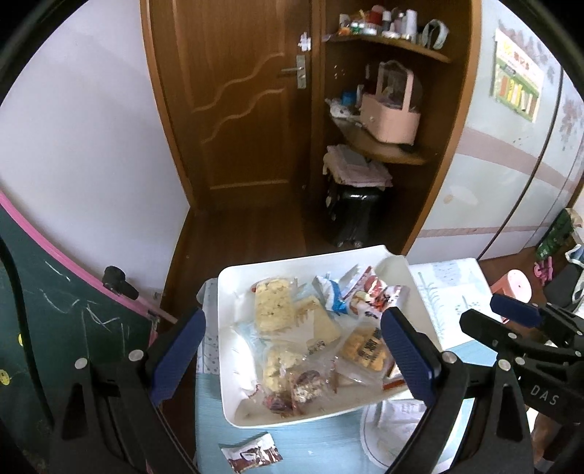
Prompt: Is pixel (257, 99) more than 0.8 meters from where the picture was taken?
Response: yep

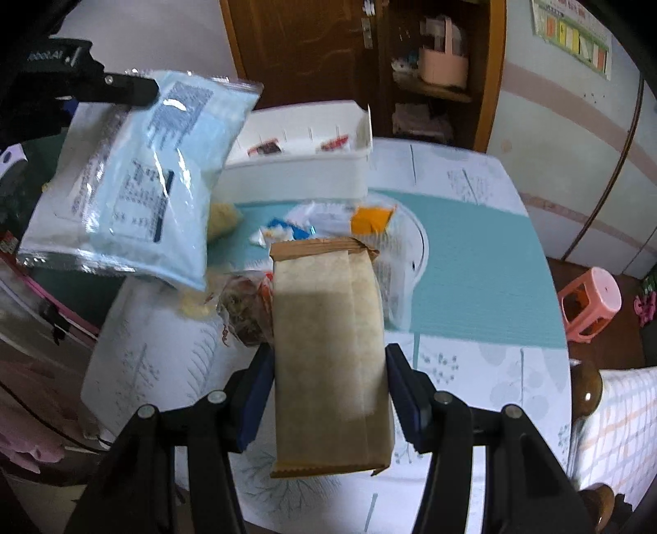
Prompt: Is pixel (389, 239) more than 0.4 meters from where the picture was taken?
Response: nope

